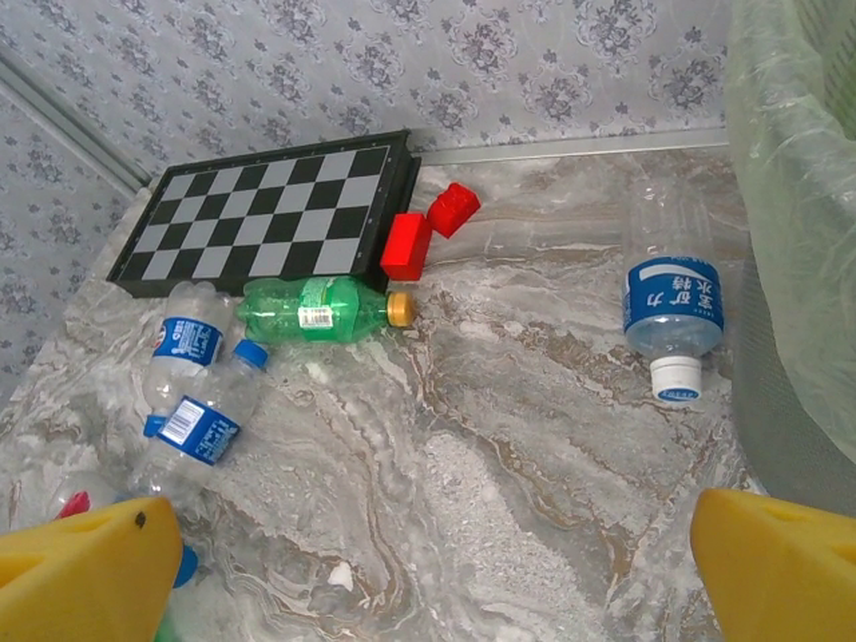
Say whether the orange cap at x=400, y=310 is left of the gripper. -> yes
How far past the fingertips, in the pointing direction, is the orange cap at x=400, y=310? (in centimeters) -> 34.2 centimeters
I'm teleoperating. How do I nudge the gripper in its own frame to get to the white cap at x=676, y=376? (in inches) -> 6.1 inches to the right; 3.9 inches down; 8.4 inches forward
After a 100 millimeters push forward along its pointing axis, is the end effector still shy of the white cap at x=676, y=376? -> yes
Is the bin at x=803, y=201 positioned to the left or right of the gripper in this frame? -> right
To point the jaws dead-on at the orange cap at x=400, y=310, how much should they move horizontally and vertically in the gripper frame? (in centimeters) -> 2.5 centimeters to the left; 11.2 centimeters down
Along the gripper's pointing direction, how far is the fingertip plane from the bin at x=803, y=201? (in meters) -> 0.040 meters
